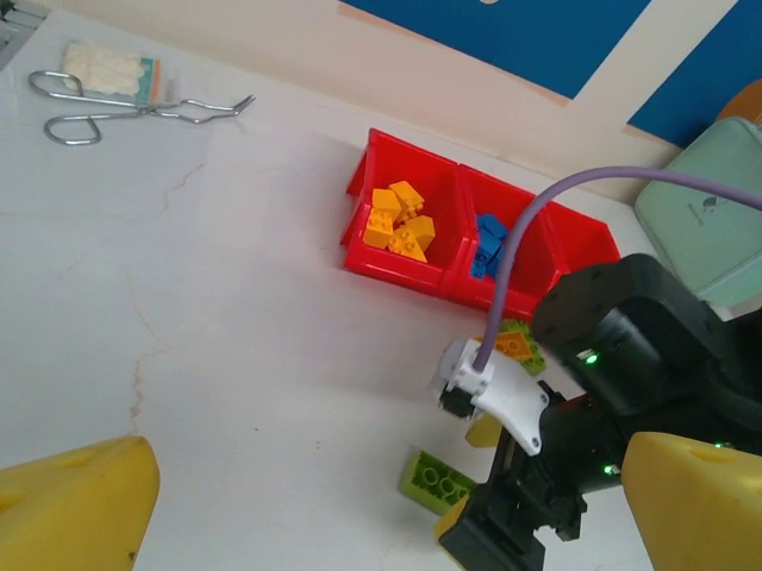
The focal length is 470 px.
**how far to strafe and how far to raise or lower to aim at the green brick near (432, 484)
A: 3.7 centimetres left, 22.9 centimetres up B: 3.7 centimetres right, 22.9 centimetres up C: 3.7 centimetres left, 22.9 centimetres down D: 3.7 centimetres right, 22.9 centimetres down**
D

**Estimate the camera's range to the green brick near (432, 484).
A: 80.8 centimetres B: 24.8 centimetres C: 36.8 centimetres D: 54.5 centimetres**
C

